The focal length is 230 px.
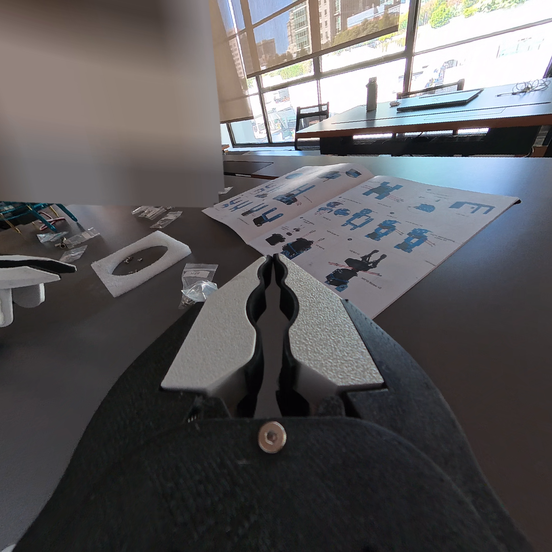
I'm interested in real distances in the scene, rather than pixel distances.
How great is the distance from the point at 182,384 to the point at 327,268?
0.217 metres

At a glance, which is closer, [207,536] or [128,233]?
[207,536]

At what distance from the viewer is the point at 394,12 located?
8.035ft

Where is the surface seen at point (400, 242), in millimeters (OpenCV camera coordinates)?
(145, -39, 271)

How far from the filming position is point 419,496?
42 mm

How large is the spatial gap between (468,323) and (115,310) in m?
0.358

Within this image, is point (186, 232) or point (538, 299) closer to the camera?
point (538, 299)

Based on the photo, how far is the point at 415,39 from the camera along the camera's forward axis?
244.2cm

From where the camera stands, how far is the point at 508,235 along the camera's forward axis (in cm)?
24.3

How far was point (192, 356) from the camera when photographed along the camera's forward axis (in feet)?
0.238

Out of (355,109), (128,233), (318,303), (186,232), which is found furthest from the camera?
(355,109)

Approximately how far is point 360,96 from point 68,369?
404.4cm

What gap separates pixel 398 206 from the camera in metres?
0.333

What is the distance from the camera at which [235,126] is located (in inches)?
194.47

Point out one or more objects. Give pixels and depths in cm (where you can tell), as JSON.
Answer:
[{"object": "open instruction booklet", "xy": [388, 227], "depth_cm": 29.9}, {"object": "blue metal assembly", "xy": [32, 215]}]

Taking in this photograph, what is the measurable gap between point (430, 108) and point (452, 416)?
5.133ft

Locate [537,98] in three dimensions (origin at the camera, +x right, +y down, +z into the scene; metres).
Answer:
(1.012, -0.688, 0.896)

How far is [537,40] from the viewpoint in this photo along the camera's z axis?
1.986 metres
